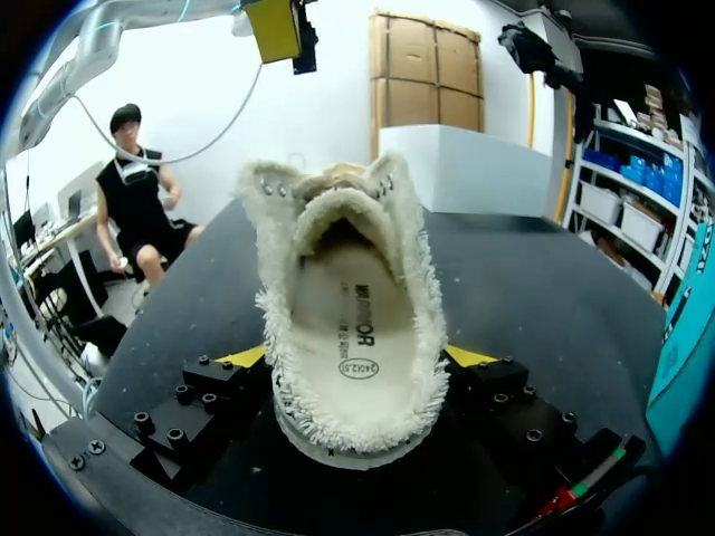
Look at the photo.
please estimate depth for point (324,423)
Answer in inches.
2.5 inches.
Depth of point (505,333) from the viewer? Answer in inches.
5.4 inches.
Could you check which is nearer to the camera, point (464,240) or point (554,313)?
Point (554,313).
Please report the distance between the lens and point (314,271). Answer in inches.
5.4 inches.
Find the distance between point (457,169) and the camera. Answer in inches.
12.9 inches.
